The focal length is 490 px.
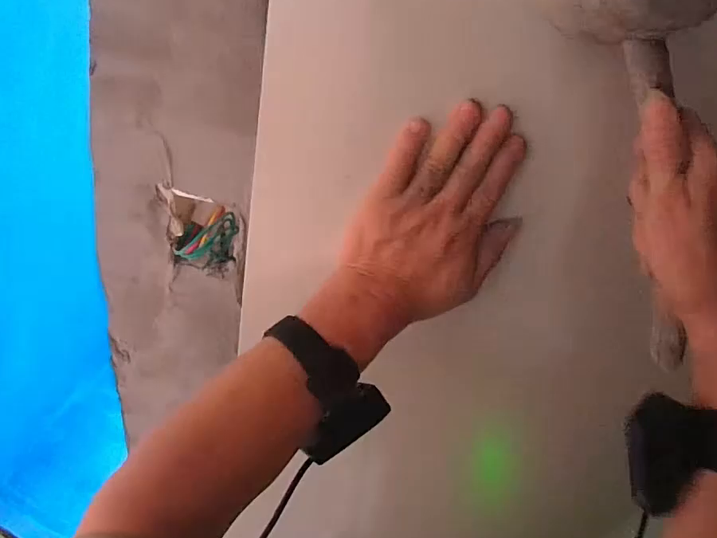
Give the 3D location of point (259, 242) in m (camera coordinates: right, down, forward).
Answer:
(-0.079, -0.021, 0.389)

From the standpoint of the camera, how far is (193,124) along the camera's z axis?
367mm

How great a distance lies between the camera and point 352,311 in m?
0.35

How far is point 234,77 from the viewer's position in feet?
1.13

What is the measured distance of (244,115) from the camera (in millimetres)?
362

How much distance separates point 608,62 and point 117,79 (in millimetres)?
387

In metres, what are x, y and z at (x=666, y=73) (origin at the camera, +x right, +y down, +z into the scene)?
(0.176, -0.096, 0.216)

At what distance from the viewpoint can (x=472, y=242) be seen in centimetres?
34.8

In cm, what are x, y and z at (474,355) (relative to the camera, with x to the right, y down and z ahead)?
(10.6, 7.8, 43.2)

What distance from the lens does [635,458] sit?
239 millimetres

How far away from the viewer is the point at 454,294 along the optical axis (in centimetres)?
36.0

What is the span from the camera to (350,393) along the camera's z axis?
33.5cm

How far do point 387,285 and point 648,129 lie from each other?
20.3 cm

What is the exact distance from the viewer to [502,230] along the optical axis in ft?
1.17
